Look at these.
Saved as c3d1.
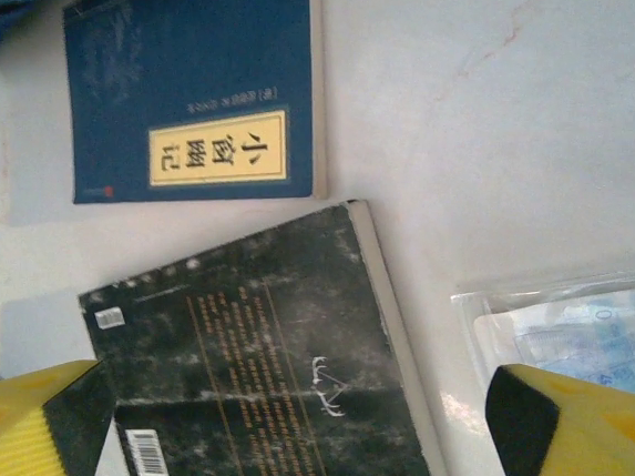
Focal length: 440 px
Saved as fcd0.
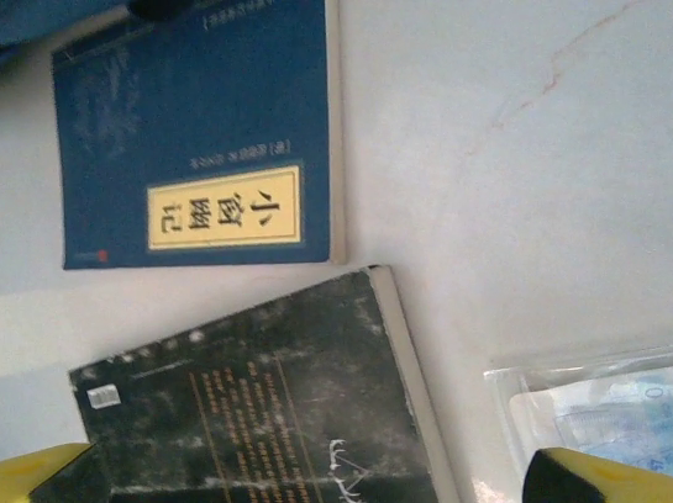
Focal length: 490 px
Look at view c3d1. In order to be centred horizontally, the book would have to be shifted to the right.
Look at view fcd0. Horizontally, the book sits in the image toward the left.
